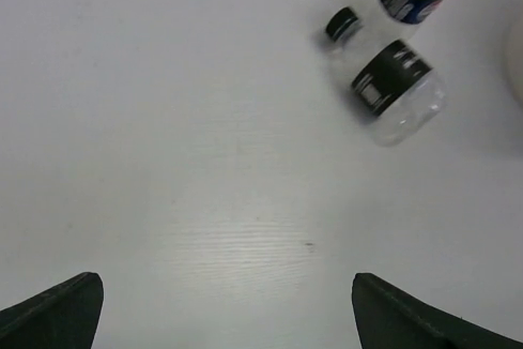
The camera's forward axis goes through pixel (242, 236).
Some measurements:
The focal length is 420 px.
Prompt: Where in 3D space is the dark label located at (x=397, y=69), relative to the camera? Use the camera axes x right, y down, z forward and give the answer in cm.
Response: 13.7, -14.7, 36.7

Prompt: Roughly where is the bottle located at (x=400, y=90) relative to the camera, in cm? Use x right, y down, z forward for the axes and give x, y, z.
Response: 14.1, -12.9, 37.0

